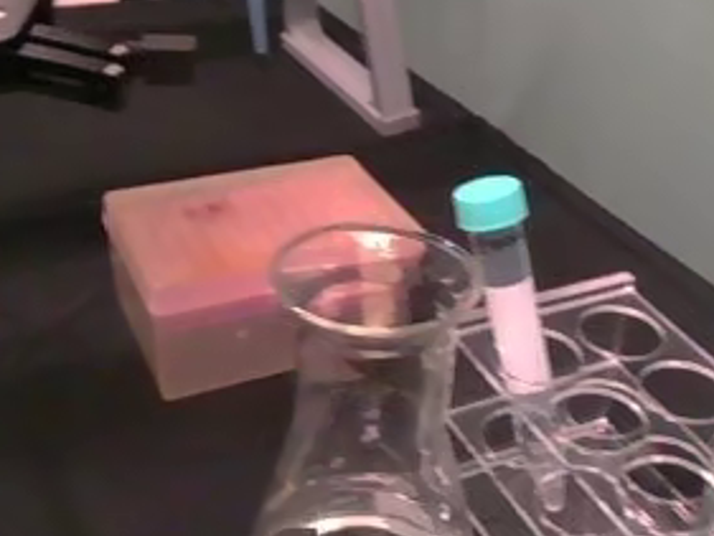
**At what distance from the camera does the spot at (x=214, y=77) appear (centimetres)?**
68.8 centimetres

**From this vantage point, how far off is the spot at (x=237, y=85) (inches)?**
26.7 inches

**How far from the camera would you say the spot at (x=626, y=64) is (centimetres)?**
91.0 centimetres

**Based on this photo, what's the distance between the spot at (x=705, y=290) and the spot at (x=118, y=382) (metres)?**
0.285 metres

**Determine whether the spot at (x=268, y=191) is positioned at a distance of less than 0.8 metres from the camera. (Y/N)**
Y

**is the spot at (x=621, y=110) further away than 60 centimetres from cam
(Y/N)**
Y

